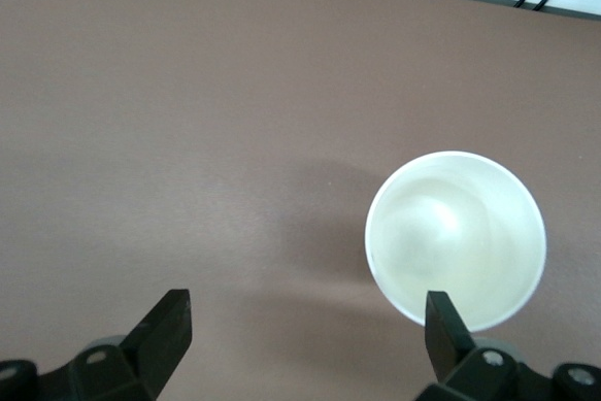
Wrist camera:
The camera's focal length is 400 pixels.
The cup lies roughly 12 centimeters from the fingertips.
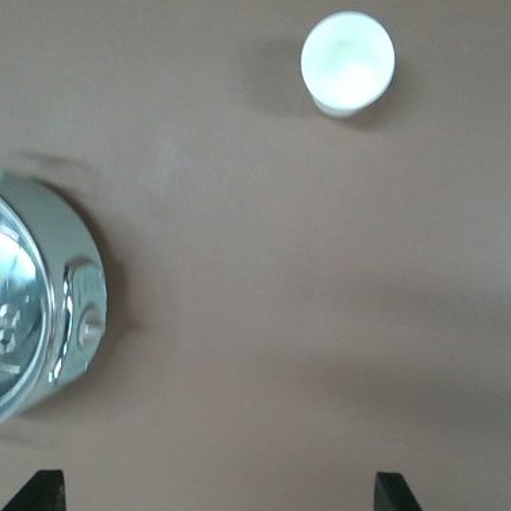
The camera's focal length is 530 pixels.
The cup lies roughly 42 centimeters from the fingertips.
